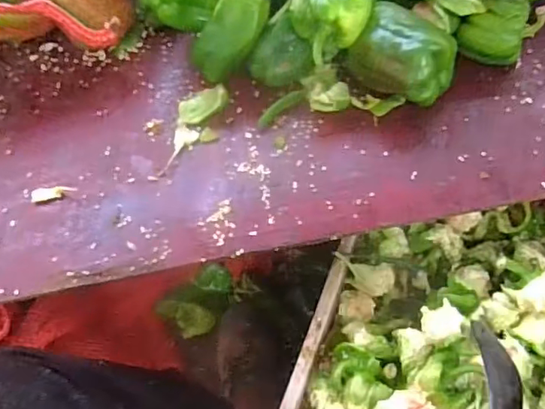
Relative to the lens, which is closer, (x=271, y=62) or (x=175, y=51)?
(x=271, y=62)

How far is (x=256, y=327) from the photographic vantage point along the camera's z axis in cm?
87.5

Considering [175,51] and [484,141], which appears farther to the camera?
[175,51]

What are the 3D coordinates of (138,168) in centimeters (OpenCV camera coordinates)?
(-15.9, -4.0, 65.7)

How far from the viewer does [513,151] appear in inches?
24.35

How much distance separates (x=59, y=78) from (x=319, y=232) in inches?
16.66

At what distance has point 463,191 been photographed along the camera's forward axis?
0.596m

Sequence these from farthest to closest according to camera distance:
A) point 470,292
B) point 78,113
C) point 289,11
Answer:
point 78,113, point 289,11, point 470,292

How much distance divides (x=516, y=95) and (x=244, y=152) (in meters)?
0.337

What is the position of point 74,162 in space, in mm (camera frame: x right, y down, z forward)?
(-238, -47, 667)

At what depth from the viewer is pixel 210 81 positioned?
0.703m

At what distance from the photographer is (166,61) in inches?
29.43

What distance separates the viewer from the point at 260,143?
655 millimetres

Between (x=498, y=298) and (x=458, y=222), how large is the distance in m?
0.119

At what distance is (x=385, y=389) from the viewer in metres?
0.548

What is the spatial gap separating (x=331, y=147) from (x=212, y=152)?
0.142 m

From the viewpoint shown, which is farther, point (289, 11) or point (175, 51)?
point (175, 51)

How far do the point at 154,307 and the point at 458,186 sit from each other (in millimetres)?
545

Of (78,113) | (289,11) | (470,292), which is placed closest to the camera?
(470,292)

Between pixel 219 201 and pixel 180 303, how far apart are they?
0.345m

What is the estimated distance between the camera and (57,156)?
677 millimetres

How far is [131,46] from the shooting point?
77.0cm

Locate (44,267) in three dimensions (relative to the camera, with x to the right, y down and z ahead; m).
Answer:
(-0.249, 0.071, 0.593)
